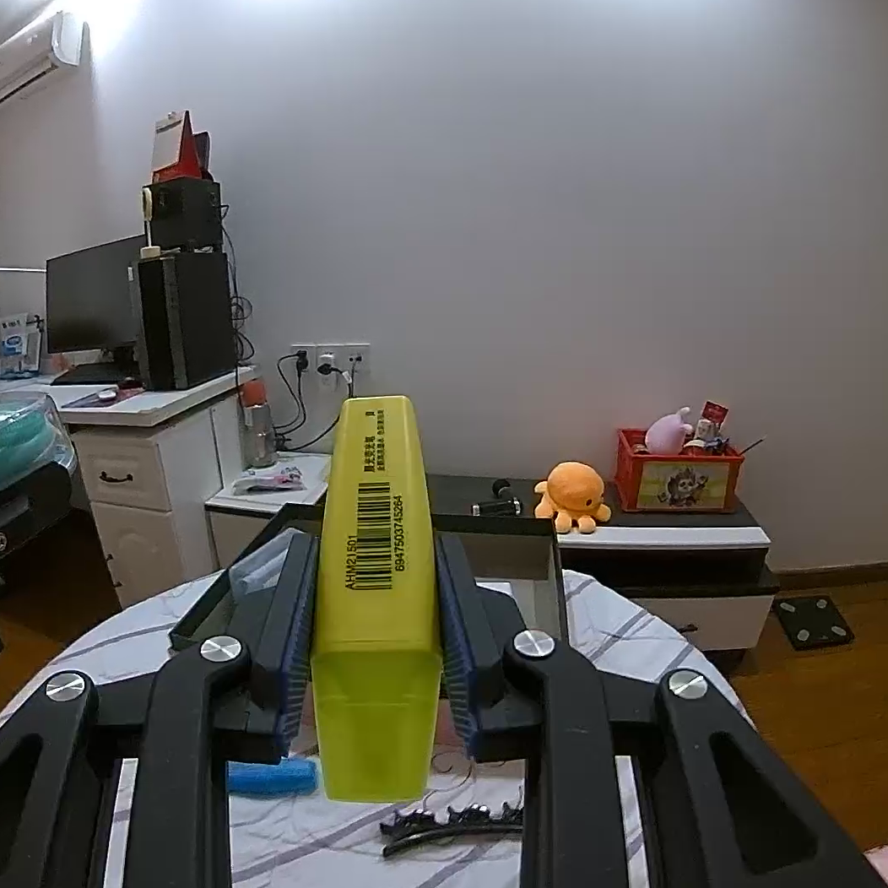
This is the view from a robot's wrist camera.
1. Set the gripper width for the yellow highlighter near (375, 636): how wide is it?
2.3 cm.
2. Tell me which of the striped cloth near (319, 845) and the box near (652, 483) is more distant from the lens.
The box.
3. Distance of the yellow highlighter near (375, 636) from the lens?
8.8 cm.
